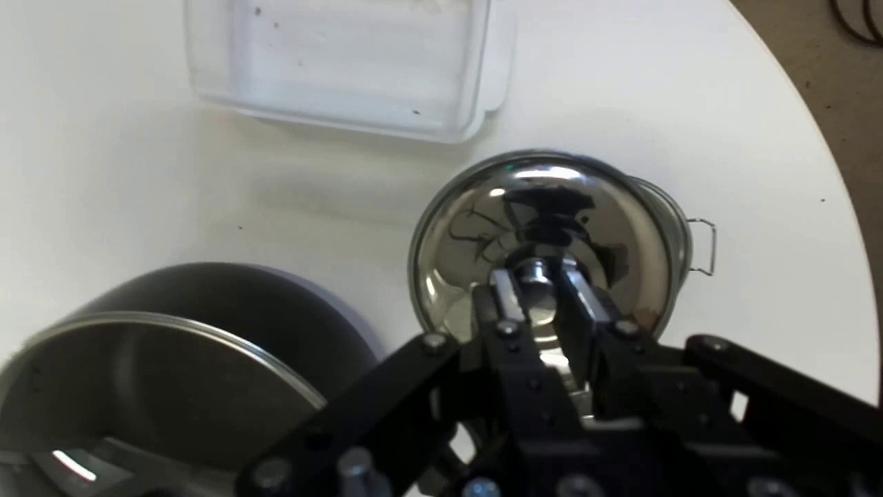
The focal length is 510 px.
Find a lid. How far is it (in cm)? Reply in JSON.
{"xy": [543, 204], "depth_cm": 18.8}
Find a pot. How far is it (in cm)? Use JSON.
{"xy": [161, 385], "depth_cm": 39.7}
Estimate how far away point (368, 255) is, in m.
0.354
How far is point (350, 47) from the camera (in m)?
0.309
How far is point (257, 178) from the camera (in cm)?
34.3
